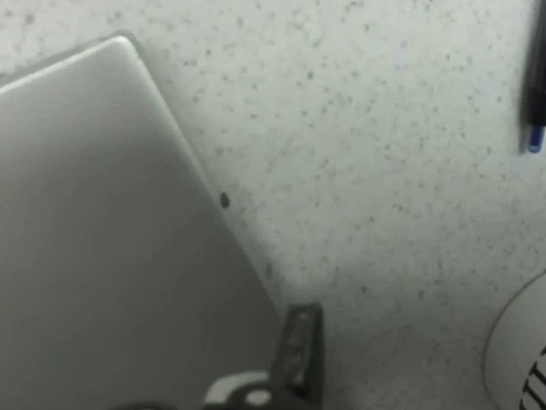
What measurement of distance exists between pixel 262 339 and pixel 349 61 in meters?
0.091

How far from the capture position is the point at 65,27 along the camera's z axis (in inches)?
7.17

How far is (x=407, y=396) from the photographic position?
0.258m

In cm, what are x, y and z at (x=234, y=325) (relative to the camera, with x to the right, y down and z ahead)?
(-1.2, 3.7, 20.6)

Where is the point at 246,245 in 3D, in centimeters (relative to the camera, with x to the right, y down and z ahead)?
(-0.8, 1.3, 21.6)

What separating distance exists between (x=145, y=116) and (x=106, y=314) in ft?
0.191

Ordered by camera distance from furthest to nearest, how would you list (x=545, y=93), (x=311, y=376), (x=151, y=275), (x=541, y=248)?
(x=541, y=248), (x=545, y=93), (x=151, y=275), (x=311, y=376)

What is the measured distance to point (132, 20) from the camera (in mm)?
185

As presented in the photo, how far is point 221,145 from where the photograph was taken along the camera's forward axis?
203 millimetres

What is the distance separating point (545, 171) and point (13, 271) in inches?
6.98

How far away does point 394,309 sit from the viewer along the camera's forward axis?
0.787 ft

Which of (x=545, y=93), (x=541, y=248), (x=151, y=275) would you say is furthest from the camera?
(x=541, y=248)

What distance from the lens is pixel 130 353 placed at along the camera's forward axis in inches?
7.85

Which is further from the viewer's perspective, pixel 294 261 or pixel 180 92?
pixel 294 261

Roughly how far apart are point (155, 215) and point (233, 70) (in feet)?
0.155

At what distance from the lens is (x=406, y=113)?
0.212 metres

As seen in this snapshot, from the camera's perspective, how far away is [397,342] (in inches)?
9.69

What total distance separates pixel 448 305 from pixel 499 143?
0.065 meters

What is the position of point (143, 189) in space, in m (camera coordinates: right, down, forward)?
(-0.034, -0.004, 0.182)

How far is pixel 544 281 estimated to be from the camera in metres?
0.247

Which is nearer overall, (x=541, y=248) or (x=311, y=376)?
(x=311, y=376)

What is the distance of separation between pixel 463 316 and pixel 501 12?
11.4 centimetres

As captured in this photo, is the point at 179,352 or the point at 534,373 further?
the point at 534,373
